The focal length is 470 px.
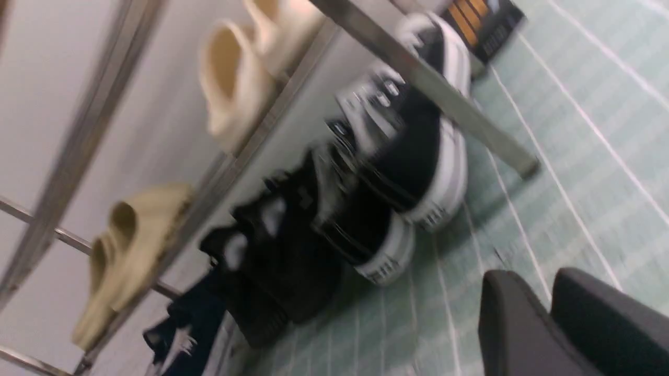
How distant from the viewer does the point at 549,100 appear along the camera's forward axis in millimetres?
466

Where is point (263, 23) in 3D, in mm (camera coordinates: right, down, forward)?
(-90, -193, 530)

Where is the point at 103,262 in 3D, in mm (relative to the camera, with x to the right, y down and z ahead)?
(-384, 105, 758)

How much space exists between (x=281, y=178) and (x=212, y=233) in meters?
0.131

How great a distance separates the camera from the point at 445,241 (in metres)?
0.498

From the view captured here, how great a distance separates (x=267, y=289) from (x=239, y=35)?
1.014ft

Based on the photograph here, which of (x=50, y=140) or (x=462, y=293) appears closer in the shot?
(x=462, y=293)

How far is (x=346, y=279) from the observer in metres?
0.642

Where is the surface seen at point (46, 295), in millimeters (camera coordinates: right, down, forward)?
(-637, 211, 1017)

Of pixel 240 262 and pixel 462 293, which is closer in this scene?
pixel 462 293

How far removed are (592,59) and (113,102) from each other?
555 millimetres

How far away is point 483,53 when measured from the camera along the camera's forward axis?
653 millimetres

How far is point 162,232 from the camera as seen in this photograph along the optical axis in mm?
670

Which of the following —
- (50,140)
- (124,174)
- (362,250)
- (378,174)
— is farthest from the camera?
(124,174)

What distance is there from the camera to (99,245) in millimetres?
756

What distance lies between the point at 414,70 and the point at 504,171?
0.154 m

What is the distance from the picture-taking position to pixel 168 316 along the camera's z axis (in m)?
0.799

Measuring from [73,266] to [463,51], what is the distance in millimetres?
912

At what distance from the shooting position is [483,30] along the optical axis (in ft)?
2.225

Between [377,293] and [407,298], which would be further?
[377,293]

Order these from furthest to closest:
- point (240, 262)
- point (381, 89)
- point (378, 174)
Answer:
1. point (240, 262)
2. point (381, 89)
3. point (378, 174)

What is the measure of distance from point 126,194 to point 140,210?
35.6 cm

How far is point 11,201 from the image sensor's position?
0.934 meters
